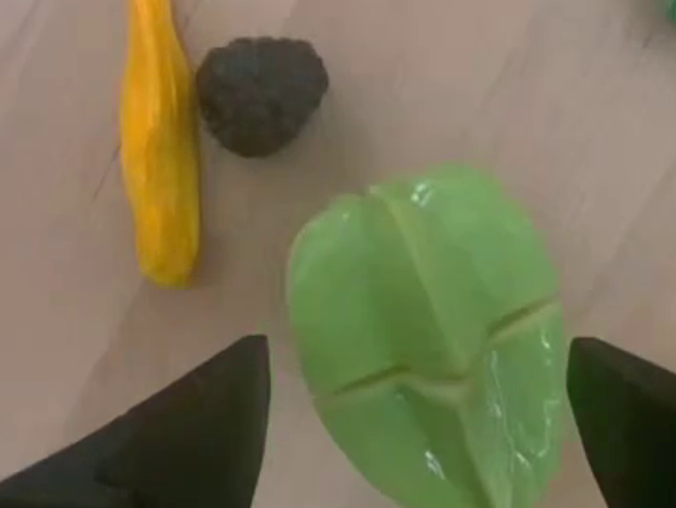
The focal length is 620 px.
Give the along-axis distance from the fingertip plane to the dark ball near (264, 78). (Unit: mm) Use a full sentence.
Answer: Counting only the direction the gripper points, the dark ball near (264, 78) is ahead of the jaw tips by 25 millimeters.
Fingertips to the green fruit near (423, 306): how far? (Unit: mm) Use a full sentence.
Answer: The green fruit near (423, 306) sits 13 millimeters from the gripper's fingertips.
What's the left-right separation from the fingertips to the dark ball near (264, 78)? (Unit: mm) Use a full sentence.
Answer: The side-to-side move that centers the gripper on the dark ball near (264, 78) is 26 millimeters to the left.
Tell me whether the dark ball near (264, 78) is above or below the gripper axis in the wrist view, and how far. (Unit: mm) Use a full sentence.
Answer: In the eye-in-hand camera, the up/down gap between the gripper's aim and the dark ball near (264, 78) is 48 millimeters up.
